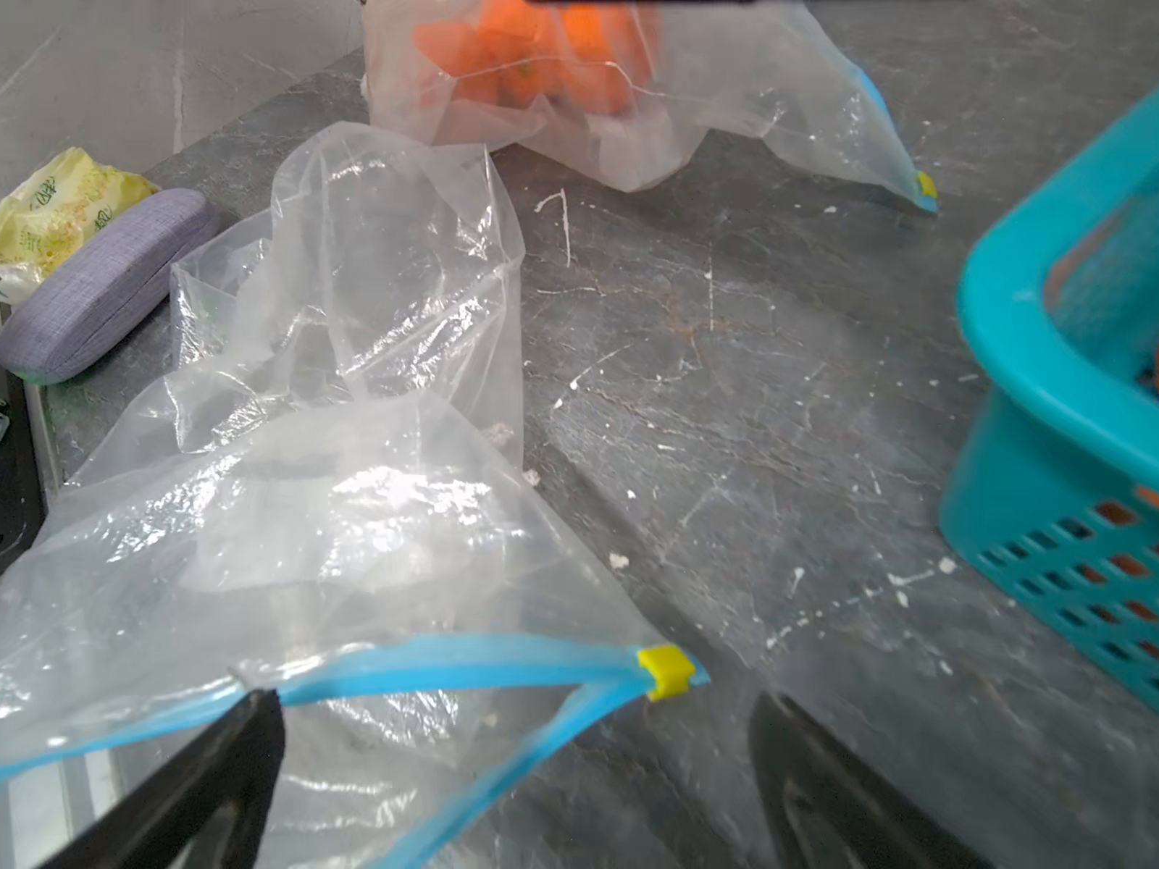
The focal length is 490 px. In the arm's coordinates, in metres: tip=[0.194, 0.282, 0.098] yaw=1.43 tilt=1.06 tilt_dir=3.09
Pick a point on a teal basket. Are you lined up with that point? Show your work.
Teal basket: pixel (1091, 508)
Spot straight below the gripper: (567, 743)
Error right in the image ≈ 0.125 m
Error up in the image ≈ 0.037 m
Image right, in the arm's axes = (cos(yaw), sin(yaw)) = (cos(1.43), sin(1.43)) = (0.140, 0.990)
Image up, in the arm's axes = (-sin(yaw), cos(yaw)) = (-0.990, 0.140)
Move = error right · image right + error up · image up = 0.125 · (0.140, 0.990) + 0.037 · (-0.990, 0.140) = (-0.019, 0.129) m
Goal = tip + move = (0.194, 0.282) + (-0.019, 0.129) = (0.175, 0.411) m
Length of the move = √((-0.019)² + 0.129²) = 0.130 m
Lined up (within 0.02 m)? 0.130 ≥ 0.02, so no
